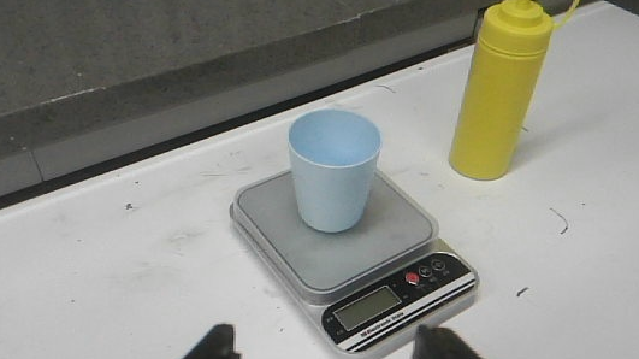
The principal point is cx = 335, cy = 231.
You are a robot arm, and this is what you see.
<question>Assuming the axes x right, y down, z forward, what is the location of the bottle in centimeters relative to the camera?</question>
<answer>(15.4, -16.8, 50.8)</answer>
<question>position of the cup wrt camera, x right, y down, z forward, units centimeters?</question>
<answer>(-0.2, -7.5, 49.9)</answer>
